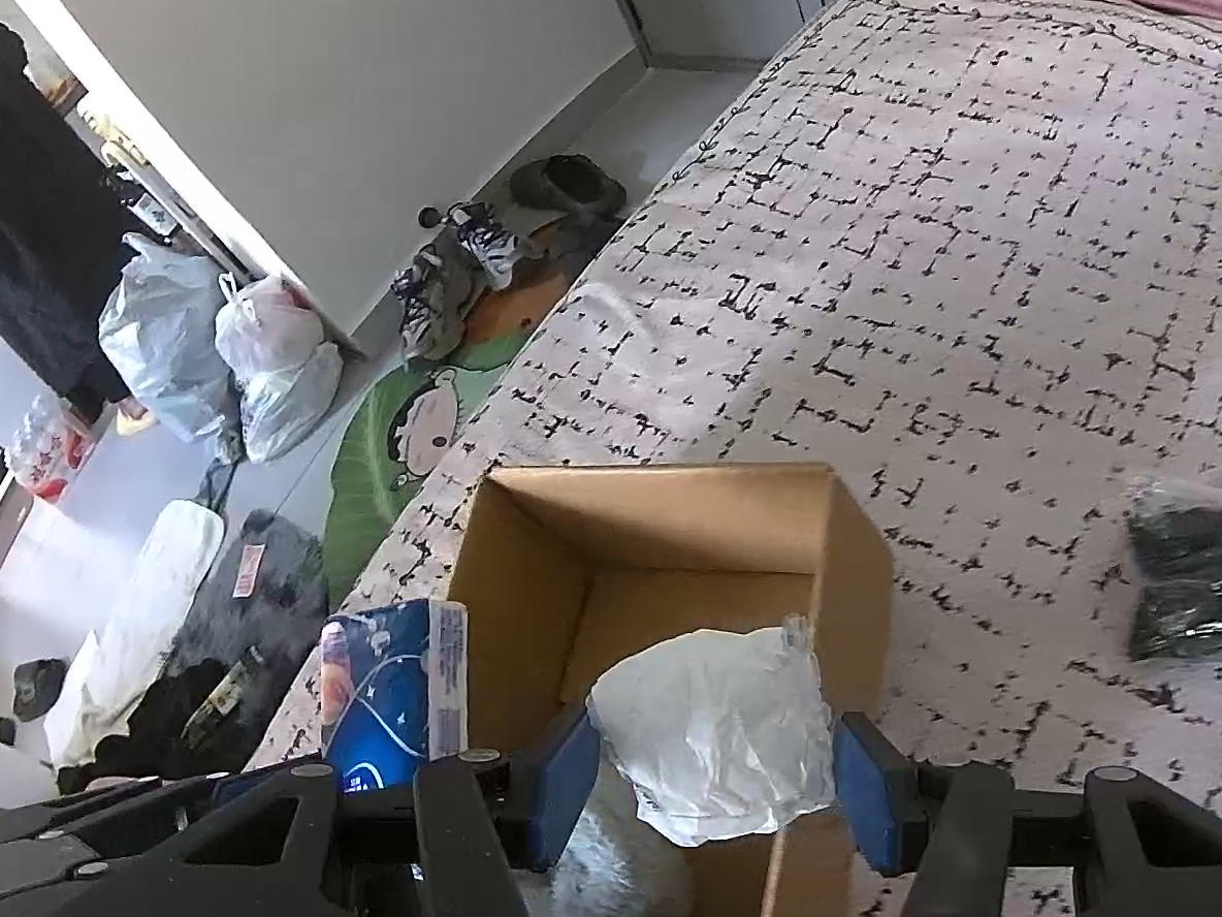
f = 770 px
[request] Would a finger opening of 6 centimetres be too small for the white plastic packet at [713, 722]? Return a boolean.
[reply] False
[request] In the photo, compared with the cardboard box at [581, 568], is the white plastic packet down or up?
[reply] Down.
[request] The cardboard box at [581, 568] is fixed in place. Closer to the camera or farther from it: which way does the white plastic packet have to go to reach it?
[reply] Farther.
